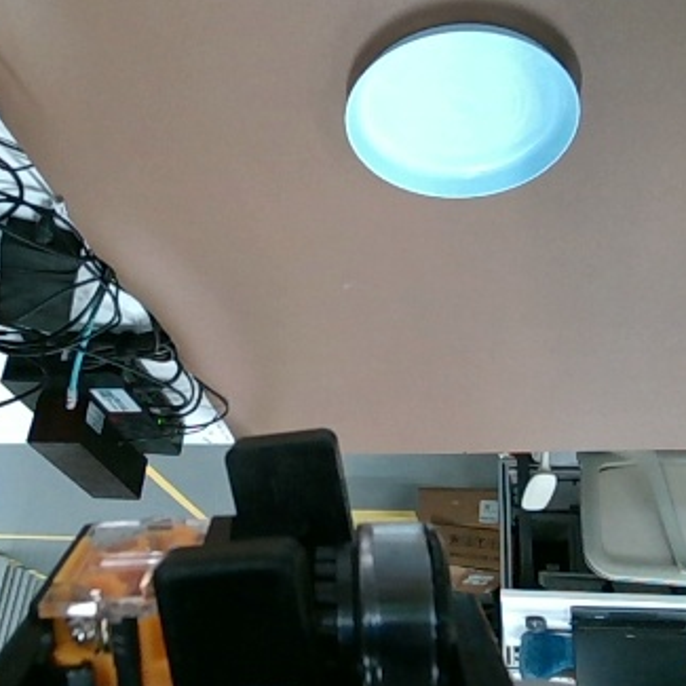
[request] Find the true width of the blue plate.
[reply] 7.3 in or so.
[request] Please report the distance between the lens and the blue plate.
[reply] 26.6 in from the camera.
